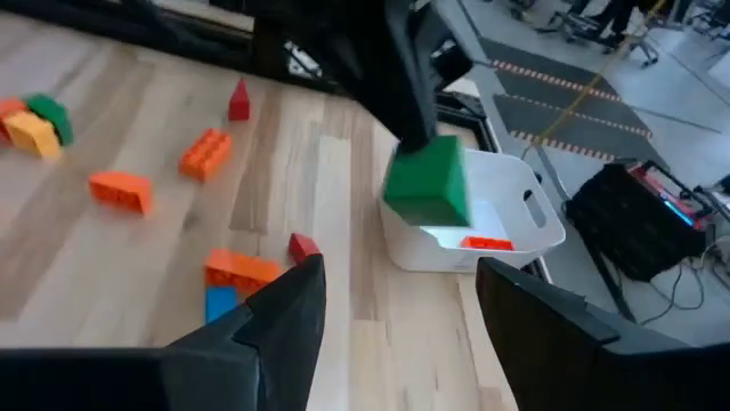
1. If the red block seen at [240, 106] and the green block seen at [424, 194] swapped places, would the red block seen at [240, 106] look smaller to the camera afterward?
No
2. In this photo, which edge of the green block seen at [424, 194] faces toward the red block seen at [240, 106]: right or left?
Left
3. A tight bounding box around the red block seen at [240, 106] must grow to also include the green block seen at [424, 194]. Which side edge has to be pushed outward, the right or left one?
Right
